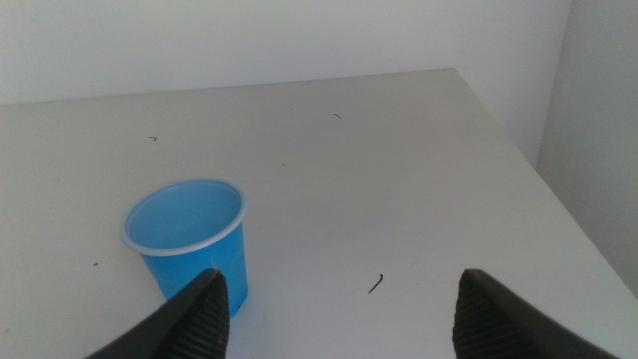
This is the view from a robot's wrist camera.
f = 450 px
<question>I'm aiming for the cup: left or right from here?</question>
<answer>From what I can see, left.</answer>
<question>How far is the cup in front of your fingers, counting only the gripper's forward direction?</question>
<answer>The cup: 16.5 centimetres.</answer>
